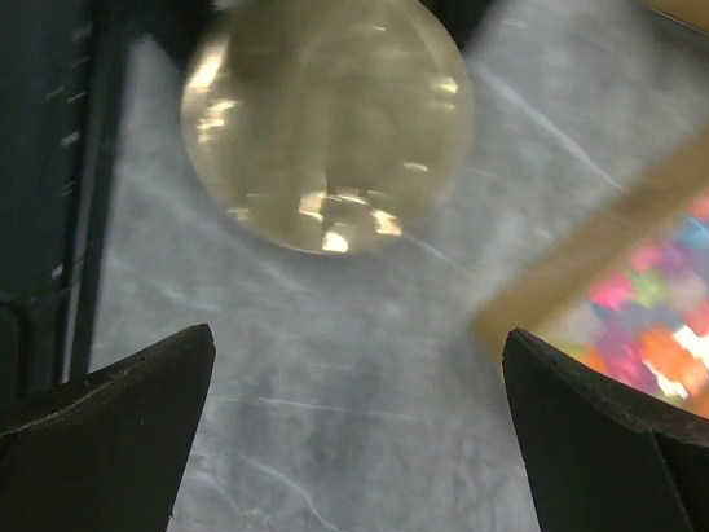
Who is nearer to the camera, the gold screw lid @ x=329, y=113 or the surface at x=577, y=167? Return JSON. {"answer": "gold screw lid @ x=329, y=113"}
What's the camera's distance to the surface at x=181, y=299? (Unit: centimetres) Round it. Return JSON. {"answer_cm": 23}
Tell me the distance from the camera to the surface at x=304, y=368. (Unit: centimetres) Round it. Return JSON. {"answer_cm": 25}
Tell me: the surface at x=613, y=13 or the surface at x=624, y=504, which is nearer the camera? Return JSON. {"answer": "surface at x=624, y=504"}
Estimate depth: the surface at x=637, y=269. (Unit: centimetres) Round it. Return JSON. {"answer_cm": 24}
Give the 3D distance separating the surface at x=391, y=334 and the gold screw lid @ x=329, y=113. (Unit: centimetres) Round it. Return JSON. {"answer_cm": 13}
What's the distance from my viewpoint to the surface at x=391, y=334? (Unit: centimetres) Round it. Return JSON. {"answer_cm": 25}
